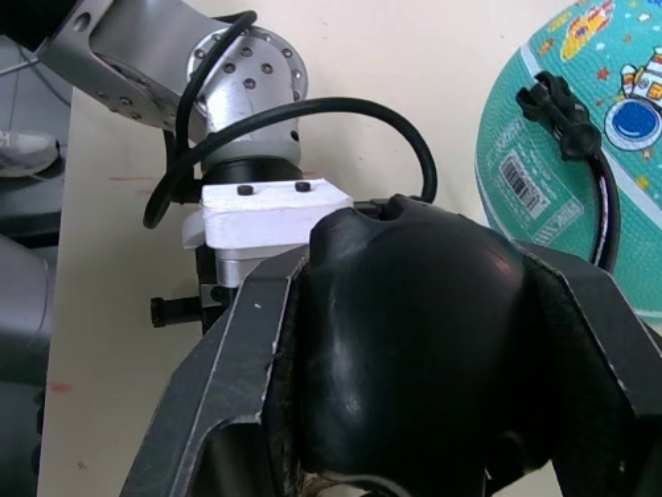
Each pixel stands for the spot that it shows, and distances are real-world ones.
How far is the spot at pixel (340, 436) to the spot at pixel (444, 343)? Tell me briefly.
1.9 cm

Find the distance between the spot at pixel (494, 279) and the camera. Tell me briefly.
Somewhere near 7.5 cm.

Need depth of the spot at pixel (445, 361) from the camera. Tell me briefly.
6.9 cm.

What's the range from the camera to the spot at pixel (57, 455)? Tell me briefly.
Around 22.2 cm.

For the log: distance between the spot at pixel (245, 48) and the spot at pixel (607, 345)? Tell me briefly.
Somewhere around 22.0 cm.

Which is more close to camera, the spot at pixel (444, 343) or the spot at pixel (245, 48)? Answer in a sentence.
That's the spot at pixel (444, 343).

What distance is the spot at pixel (340, 436) from the camera at? Answer in a sentence.
I'd say 6.9 cm.

If you measured straight from the spot at pixel (57, 455) to the spot at pixel (494, 279) with a ruler, what would you get? Answer in a sentence.
That's roughly 21.7 cm.

